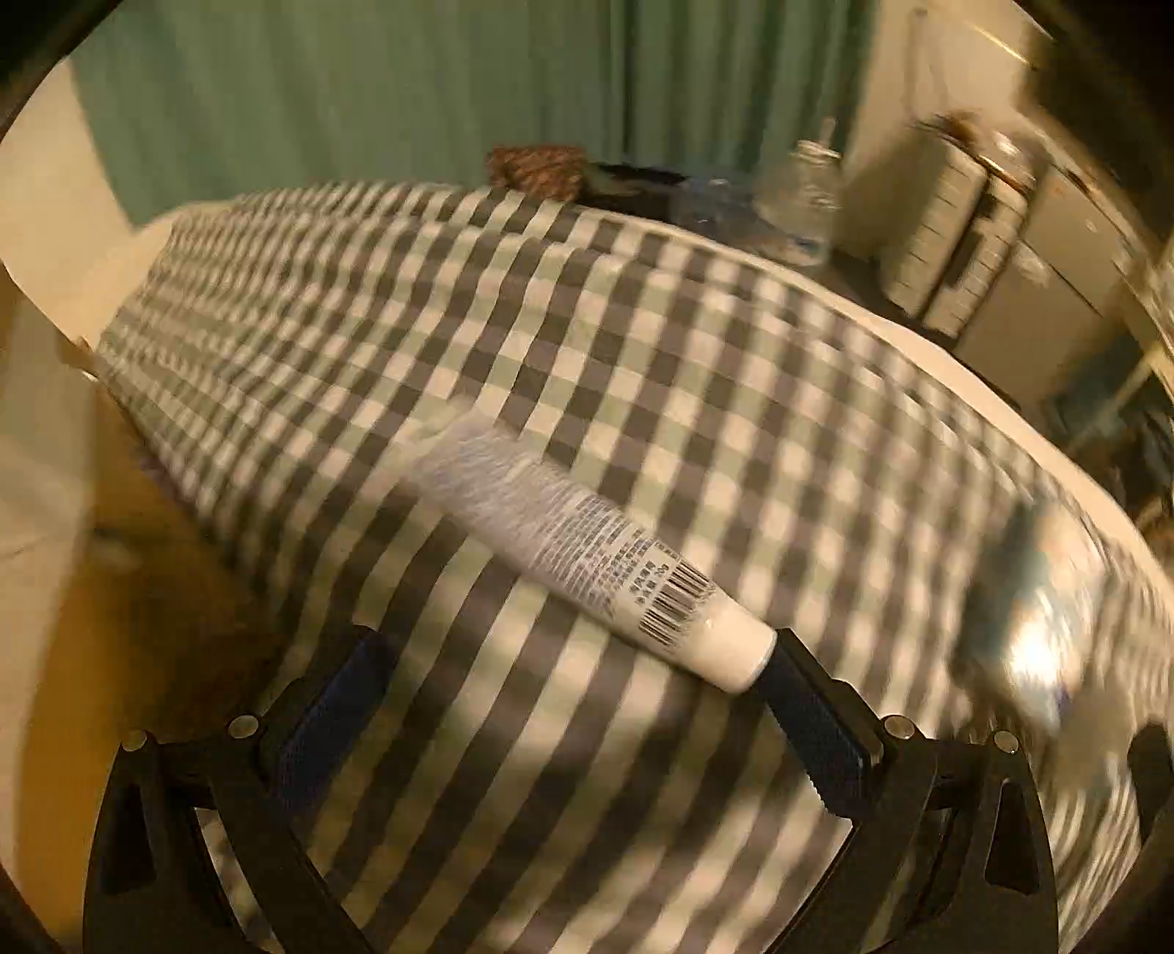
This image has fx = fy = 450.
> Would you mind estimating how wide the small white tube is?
2.5 centimeters
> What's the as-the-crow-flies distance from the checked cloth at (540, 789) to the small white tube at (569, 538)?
6.0 centimeters
